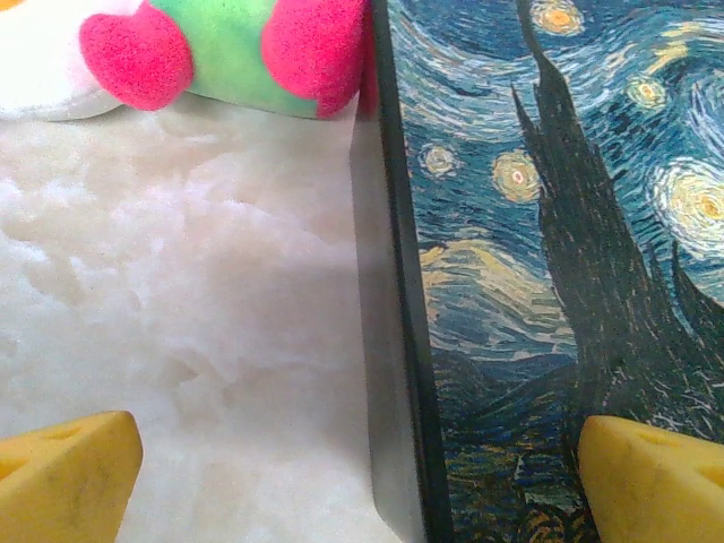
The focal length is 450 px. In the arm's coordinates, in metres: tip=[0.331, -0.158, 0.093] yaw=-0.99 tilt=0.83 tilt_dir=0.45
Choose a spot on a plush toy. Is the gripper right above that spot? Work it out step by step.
Plush toy: at (287, 57)
Where the gripper would land: (326, 441)
Gap right in the image ~ -0.023 m
Gap up in the image ~ 0.124 m
Image right, in the arm's axes = (cos(yaw), sin(yaw)) = (cos(-0.99), sin(-0.99)) = (0.549, -0.836)
Image up, in the arm's axes = (-sin(yaw), cos(yaw)) = (0.836, 0.549)
Move = gap right * image right + gap up * image up = -0.023 * (0.549, -0.836) + 0.124 * (0.836, 0.549) = (0.091, 0.087) m
Target = tip + move = (0.331, -0.158) + (0.091, 0.087) = (0.422, -0.071) m
Distance to move = sqrt(0.091**2 + 0.087**2) = 0.126 m
Lined up (within 0.02 m)? 0.126 >= 0.02, so no
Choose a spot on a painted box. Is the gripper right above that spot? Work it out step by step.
Painted box: at (551, 129)
Where the gripper would land: (326, 441)
Gap right in the image ~ 0.052 m
Gap up in the image ~ 0.079 m
Image right, in the arm's axes = (cos(yaw), sin(yaw)) = (cos(-0.99), sin(-0.99)) = (0.549, -0.836)
Image up, in the arm's axes = (-sin(yaw), cos(yaw)) = (0.836, 0.549)
Move = gap right * image right + gap up * image up = 0.052 * (0.549, -0.836) + 0.079 * (0.836, 0.549) = (0.095, 0.000) m
Target = tip + move = (0.331, -0.158) + (0.095, 0.000) = (0.426, -0.158) m
Distance to move = sqrt(0.095**2 + 0.000**2) = 0.095 m
Lined up (within 0.02 m)? 0.095 >= 0.02, so no
